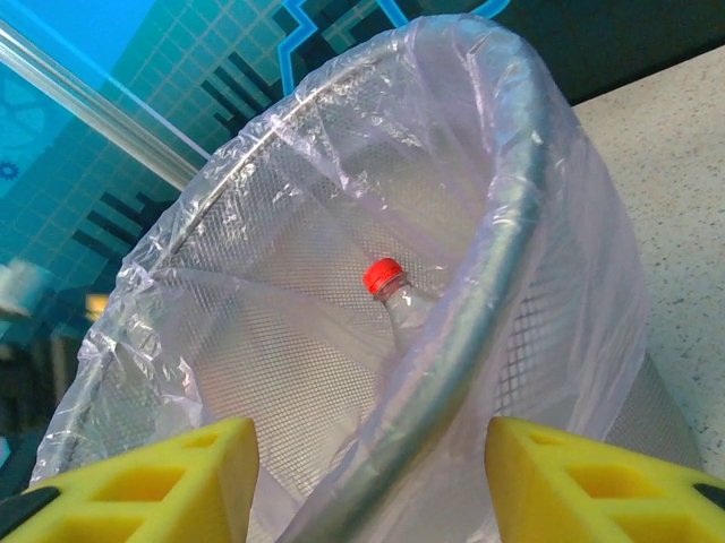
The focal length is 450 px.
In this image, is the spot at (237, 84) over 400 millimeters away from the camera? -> yep
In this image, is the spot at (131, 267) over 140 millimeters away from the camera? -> yep
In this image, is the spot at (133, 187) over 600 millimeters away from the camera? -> yep
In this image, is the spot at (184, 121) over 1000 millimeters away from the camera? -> nope
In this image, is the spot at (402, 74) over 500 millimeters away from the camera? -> nope
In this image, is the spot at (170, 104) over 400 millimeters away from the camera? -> yep
